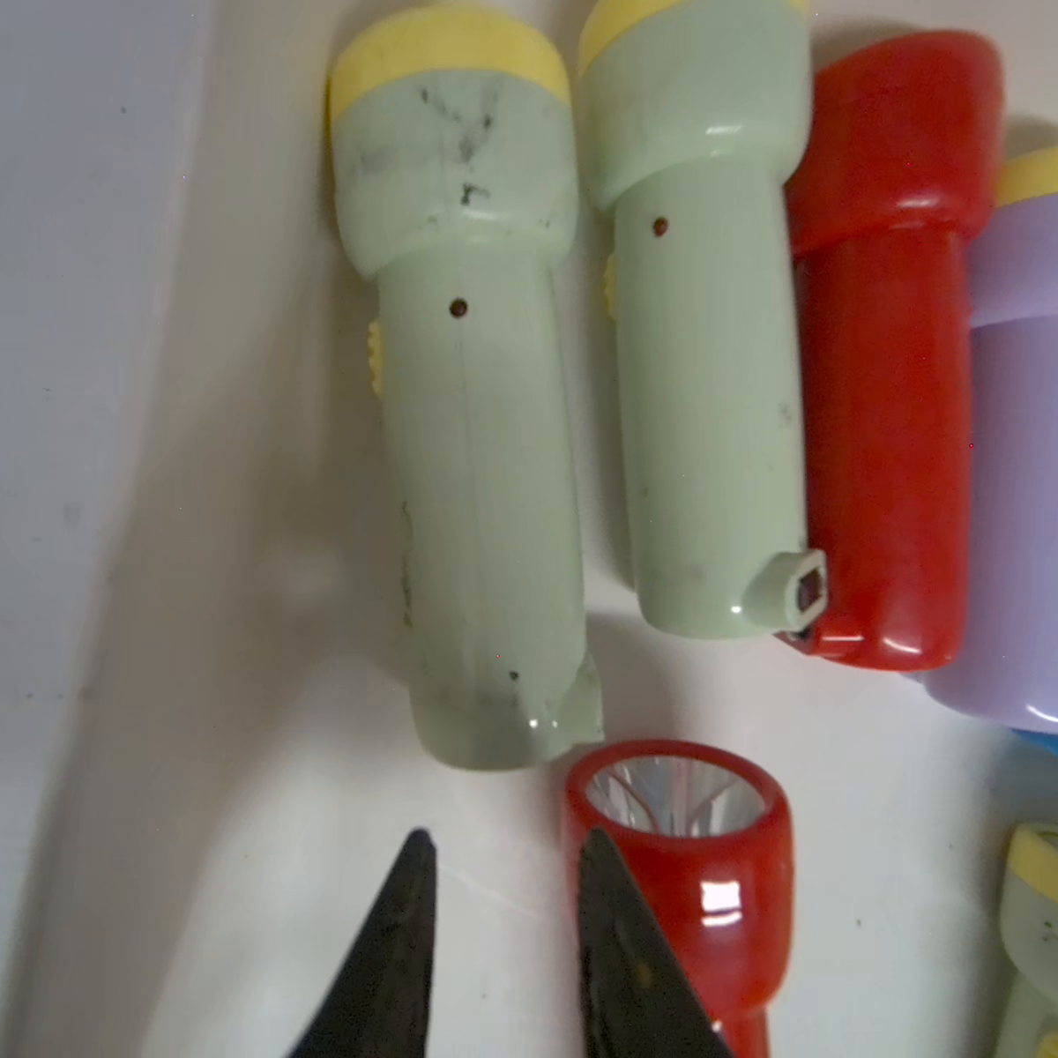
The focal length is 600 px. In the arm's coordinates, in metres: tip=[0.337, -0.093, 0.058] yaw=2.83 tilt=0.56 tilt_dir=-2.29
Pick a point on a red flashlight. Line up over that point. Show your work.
Red flashlight: pixel (696, 879)
Going straight down, the gripper lands at: (460, 758)
Gap right in the image ≈ 0.034 m
Gap up in the image ≈ -0.009 m
Image right, in the arm's axes = (cos(yaw), sin(yaw)) = (cos(2.83), sin(2.83)) = (-0.952, 0.307)
Image up, in the arm's axes = (-sin(yaw), cos(yaw)) = (-0.307, -0.952)
Move = gap right · image right + gap up · image up = 0.034 · (-0.952, 0.307) + (-0.009) · (-0.307, -0.952) = (-0.030, 0.019) m
Goal = tip + move = (0.337, -0.093) + (-0.030, 0.019) = (0.307, -0.074) m
Length of the move = √((-0.030)² + 0.019²) = 0.036 m
Lined up before moving (within 0.02 m)? 0.036 ≥ 0.02, so no
